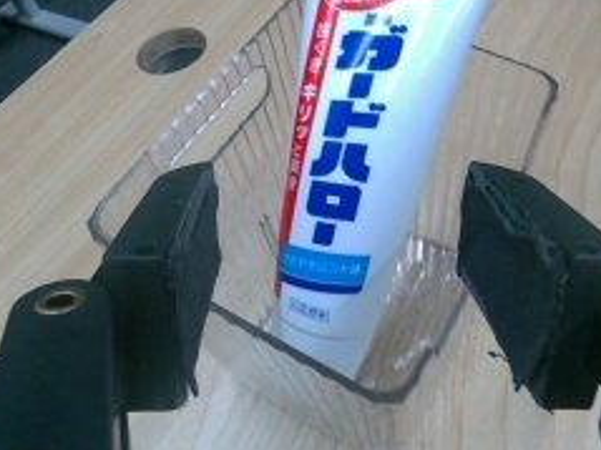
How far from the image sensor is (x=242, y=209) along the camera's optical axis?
20.4 centimetres

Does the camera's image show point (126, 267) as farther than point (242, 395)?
No

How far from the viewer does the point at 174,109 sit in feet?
1.092

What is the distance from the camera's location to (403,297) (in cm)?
23.9

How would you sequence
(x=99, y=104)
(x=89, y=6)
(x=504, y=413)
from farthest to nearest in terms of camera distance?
1. (x=89, y=6)
2. (x=99, y=104)
3. (x=504, y=413)

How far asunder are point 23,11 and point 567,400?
171.8 centimetres

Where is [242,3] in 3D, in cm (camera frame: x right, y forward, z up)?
(-4.1, 38.4, 15.7)

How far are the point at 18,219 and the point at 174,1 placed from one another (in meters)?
0.200

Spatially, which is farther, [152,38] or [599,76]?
[152,38]

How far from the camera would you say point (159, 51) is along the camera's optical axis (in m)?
0.370

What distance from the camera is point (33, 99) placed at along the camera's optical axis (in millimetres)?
362

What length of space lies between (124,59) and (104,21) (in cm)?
5.4

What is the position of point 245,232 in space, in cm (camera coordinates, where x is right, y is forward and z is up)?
(-2.1, 21.2, -0.3)

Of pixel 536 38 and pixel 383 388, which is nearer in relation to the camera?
pixel 383 388

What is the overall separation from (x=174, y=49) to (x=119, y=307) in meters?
0.324

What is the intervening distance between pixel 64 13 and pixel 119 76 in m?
1.378

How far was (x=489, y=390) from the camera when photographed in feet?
0.697

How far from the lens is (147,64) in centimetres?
36.4

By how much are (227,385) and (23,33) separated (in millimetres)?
1600

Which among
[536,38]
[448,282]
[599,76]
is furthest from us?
[536,38]

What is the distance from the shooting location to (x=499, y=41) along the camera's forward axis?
0.321 m

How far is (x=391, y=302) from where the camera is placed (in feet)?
0.783

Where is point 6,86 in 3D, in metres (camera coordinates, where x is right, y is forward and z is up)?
(-0.759, 1.396, 0.357)
